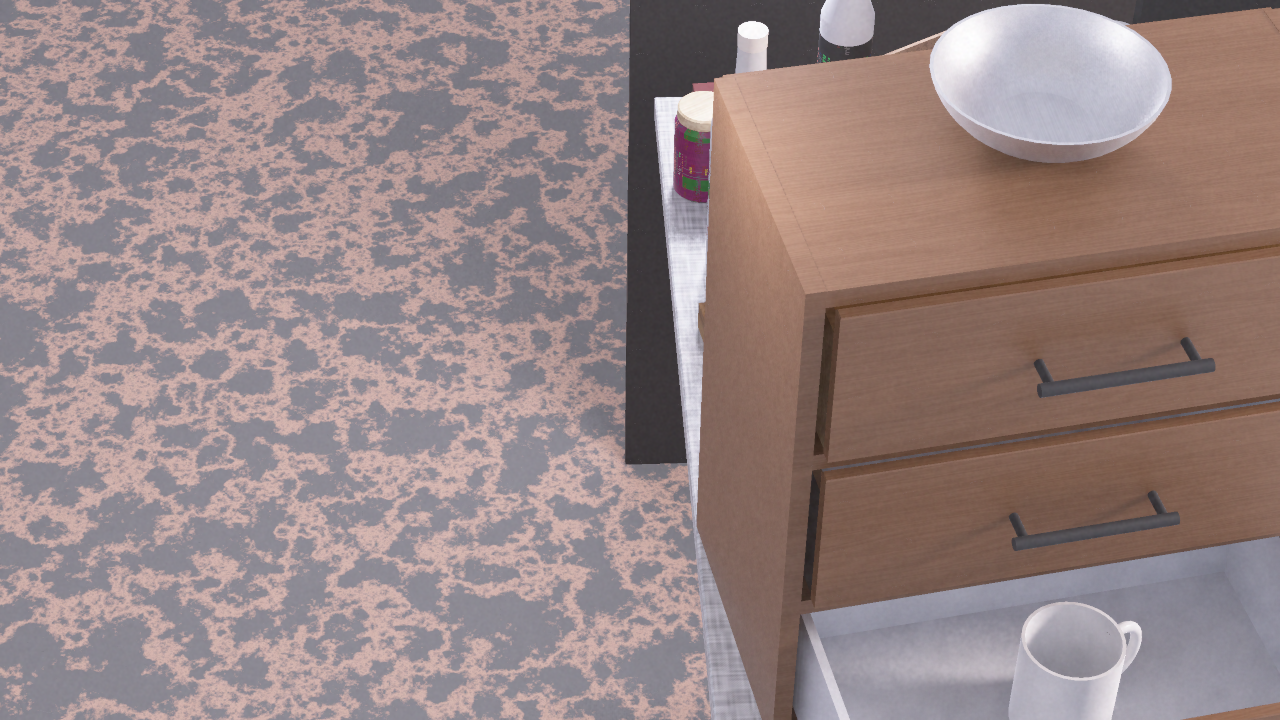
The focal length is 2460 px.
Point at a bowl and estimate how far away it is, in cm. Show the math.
Position in the image: (1049, 81)
Edge pixels: (933, 83), (1170, 83)
Apparent size = 1170 - 933 = 237 px
True size ≈ 18.3 cm
Depth = focal length × true size / apparent size = 2460 × 18.3 / 237 = 189.9 cm
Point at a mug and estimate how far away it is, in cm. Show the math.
Position in the image: (1070, 653)
Edge pixels: (1018, 656), (1120, 674)
Apparent size = √((1120 - 1018)² + (674 - 656)²) = 104 px
True size ≈ 8.5 cm
Depth = focal length × true size / apparent size = 2460 × 8.5 / 104 = 201.1 cm
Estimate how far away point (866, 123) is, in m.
1.94
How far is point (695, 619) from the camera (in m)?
3.48
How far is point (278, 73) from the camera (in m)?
4.44
